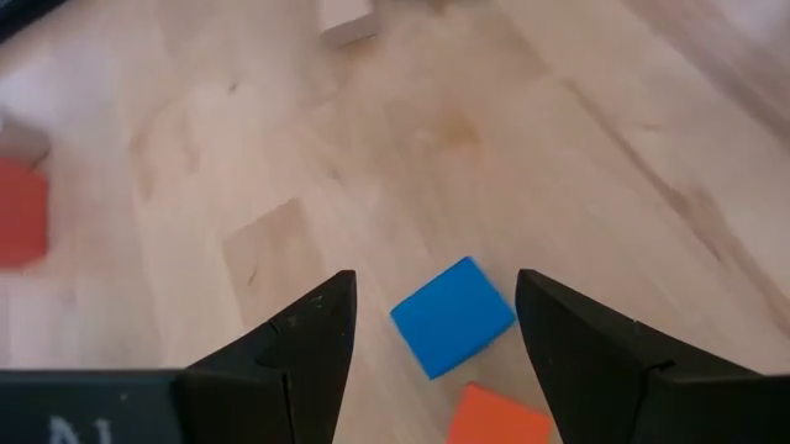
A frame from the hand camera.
* **lateral gap to the blue block at (453, 316):** 0.9 cm to the right
* **gripper line to the blue block at (453, 316), vertical (wrist cam):** 2.3 cm down
* **the red block at (22, 185) separation from fingertips:** 27.6 cm
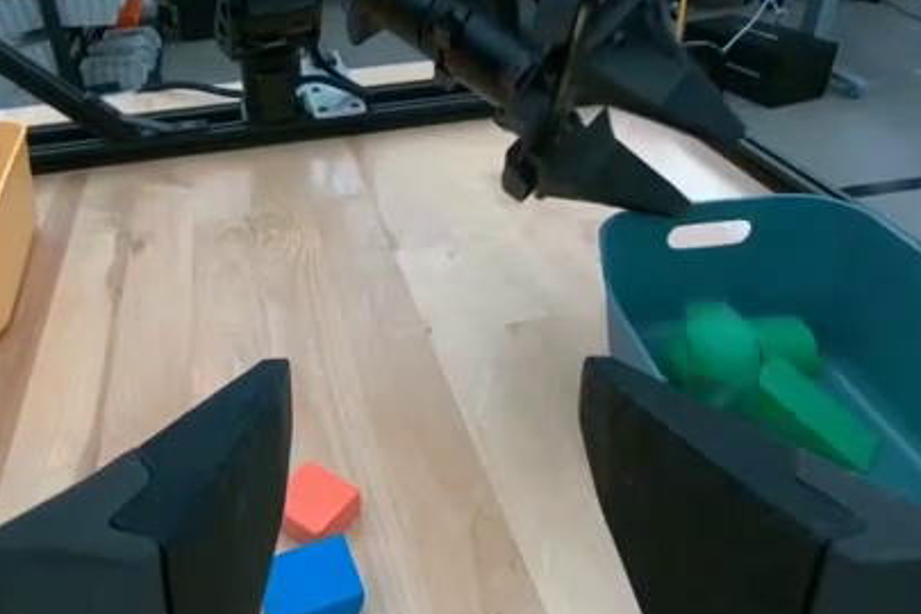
* **lateral gap to the blue block at (317, 587):** 2.8 cm to the left
* **gripper line to the blue block at (317, 587), vertical (wrist cam):** 16.2 cm down
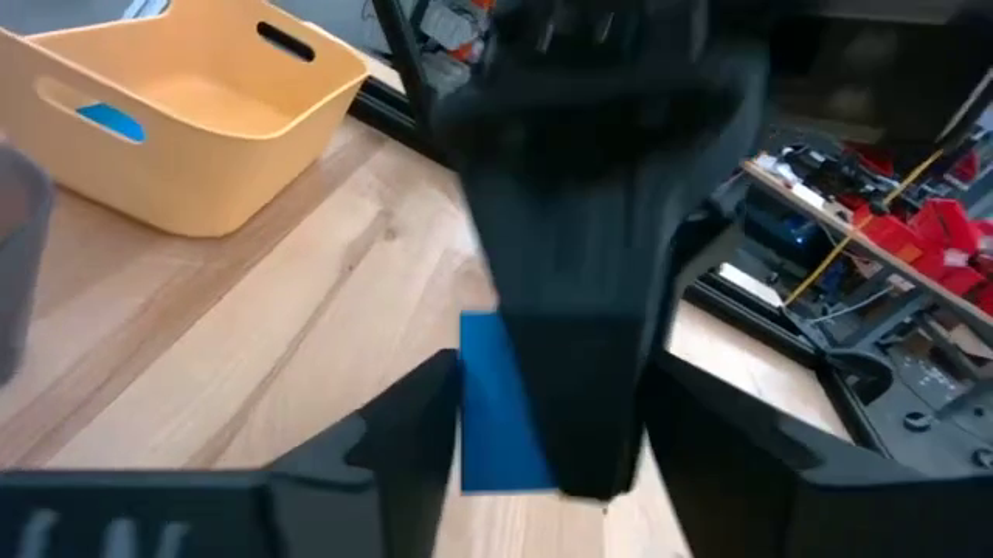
* **lateral gap to the blue bar block at (505, 467):** 0.9 cm to the left
* **gripper line to the blue bar block at (505, 467), vertical (wrist cam):** 1.2 cm down
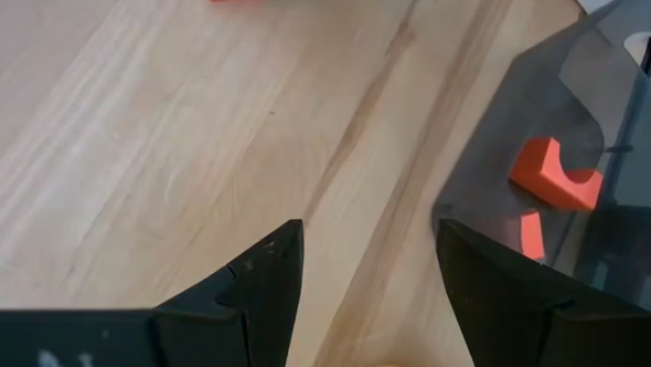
* **lateral gap to the red arch block at (568, 189):** 14.8 cm to the right
